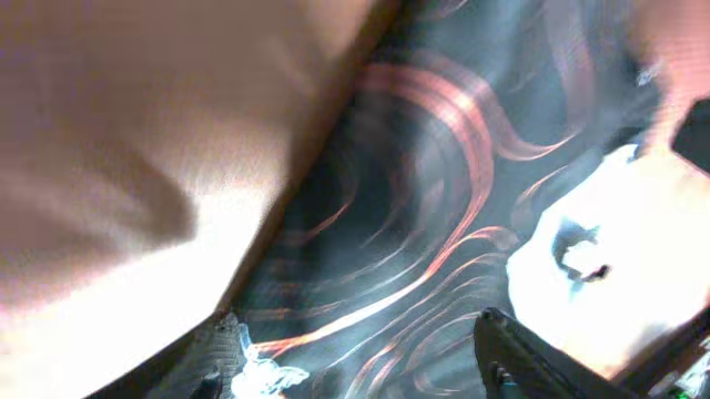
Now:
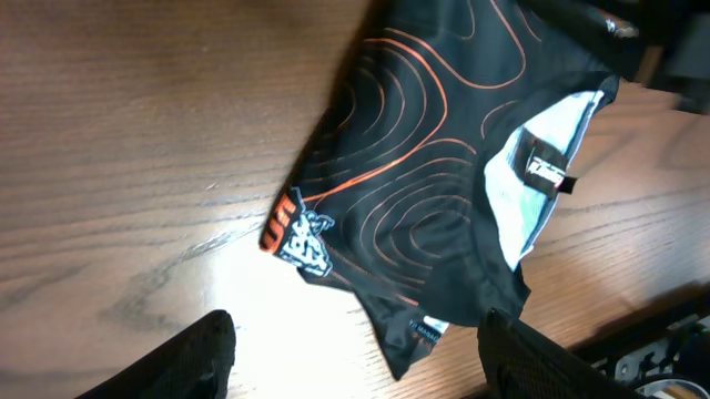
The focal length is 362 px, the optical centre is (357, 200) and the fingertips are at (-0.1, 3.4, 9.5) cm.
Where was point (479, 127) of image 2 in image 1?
[522, 203]
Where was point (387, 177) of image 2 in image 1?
[398, 310]
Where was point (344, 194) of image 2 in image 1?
[328, 340]
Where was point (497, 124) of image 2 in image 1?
[540, 195]
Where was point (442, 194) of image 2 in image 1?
[469, 312]
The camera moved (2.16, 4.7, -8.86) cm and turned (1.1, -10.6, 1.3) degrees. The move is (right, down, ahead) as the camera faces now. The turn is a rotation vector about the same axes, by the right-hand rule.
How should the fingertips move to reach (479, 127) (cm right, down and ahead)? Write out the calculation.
In image 1: (522, 203)
Lens distortion: small
Corrected for the turn = (522, 203) rotated by (-1.1, 10.6, -1.3) degrees = (612, 206)
Disparity in x = 612 - 479 = 133 px
Pixels from centre = 612 - 357 = 255 px
Depth = (focal length * move right - pixels from centre * move ahead) / disparity = (362 * 2.16 - 255 * (-8.86)) / 133 = (781.92 - (-2259.3)) / 133 = 3041.22 / 133 = 22.9 cm
Right of the camera = (x - centre x) * depth / focal length = (479 - 357) * 22.9 / 362 = 7.7 cm
Down from the camera = (y - centre y) * depth / focal length = (127 - 200) * 22.9 / 362 = -4.6 cm
From the fingertips = (right, down, depth) - fingertips = (7.7, -4.6, 22.9) - (-0.1, 3.4, 9.5) = (7.8, -8.0, 13.4) cm
Is that point where the fingertips would close? no
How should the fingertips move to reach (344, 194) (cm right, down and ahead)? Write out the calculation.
In image 1: (328, 340)
Lens distortion: small
Corrected for the turn = (328, 340) rotated by (-1.1, 10.6, -1.3) degrees = (399, 348)
Disparity in y = 348 - 194 = 154 px
Pixels from centre = 348 - 200 = 148 px
Depth = (focal length * move down - pixels from centre * move ahead) / disparity = (362 * 4.7 - 148 * (-8.86)) / 154 = (1701.4 - (-1311.28)) / 154 = 3012.68 / 154 = 19.6 cm
Right of the camera = (x - centre x) * depth / focal length = (344 - 357) * 19.6 / 362 = -0.7 cm
Down from the camera = (y - centre y) * depth / focal length = (194 - 200) * 19.6 / 362 = -0.3 cm
From the fingertips = (right, down, depth) - fingertips = (-0.7, -0.3, 19.6) - (-0.1, 3.4, 9.5) = (-0.6, -3.7, 10.1) cm
Is that point where the fingertips would close? no
